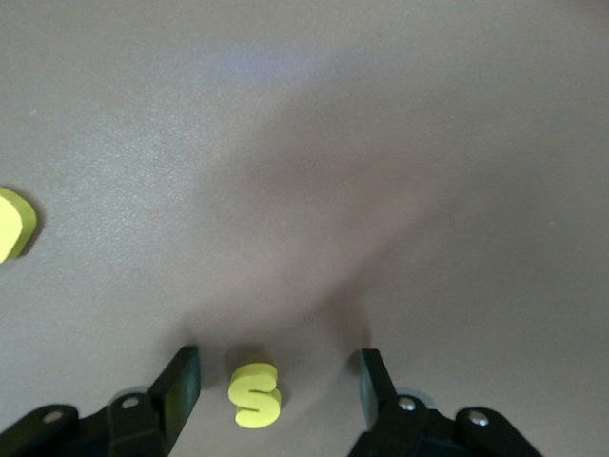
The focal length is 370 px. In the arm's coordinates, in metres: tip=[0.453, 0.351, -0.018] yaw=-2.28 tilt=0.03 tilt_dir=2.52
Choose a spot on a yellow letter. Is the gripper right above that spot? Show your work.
Yellow letter: pixel (252, 390)
Going straight down, the gripper lands at: (282, 364)
Error right in the image ≈ -0.011 m
Error up in the image ≈ 0.000 m
Image right, in the arm's axes = (cos(yaw), sin(yaw)) = (cos(-2.28), sin(-2.28)) = (-0.651, -0.759)
Image up, in the arm's axes = (-sin(yaw), cos(yaw)) = (0.759, -0.651)
Move = error right × image right + error up × image up = -0.011 × (-0.651, -0.759) + 0.000 × (0.759, -0.651) = (0.007, 0.008) m
Goal = tip + move = (0.453, 0.351) + (0.007, 0.008) = (0.460, 0.359) m
Distance to move = √(0.007² + 0.008²) = 0.011 m
Lined up (within 0.02 m)? 0.011 < 0.02, so yes
